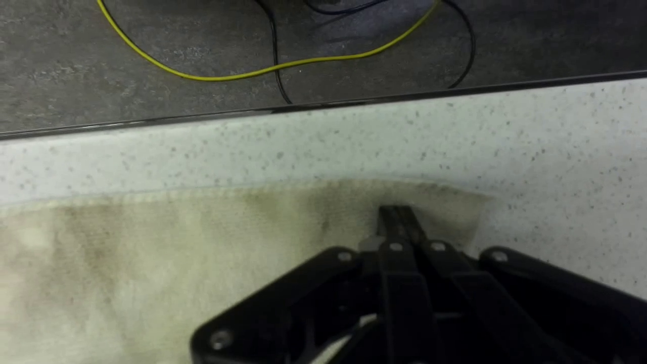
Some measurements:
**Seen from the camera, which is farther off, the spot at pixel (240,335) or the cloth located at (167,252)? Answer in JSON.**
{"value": "cloth located at (167,252)"}

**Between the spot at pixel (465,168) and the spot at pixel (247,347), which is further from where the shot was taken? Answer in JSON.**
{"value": "spot at pixel (465,168)"}

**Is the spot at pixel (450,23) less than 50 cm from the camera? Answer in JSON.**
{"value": false}

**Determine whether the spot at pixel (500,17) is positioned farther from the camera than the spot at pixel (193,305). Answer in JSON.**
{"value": true}

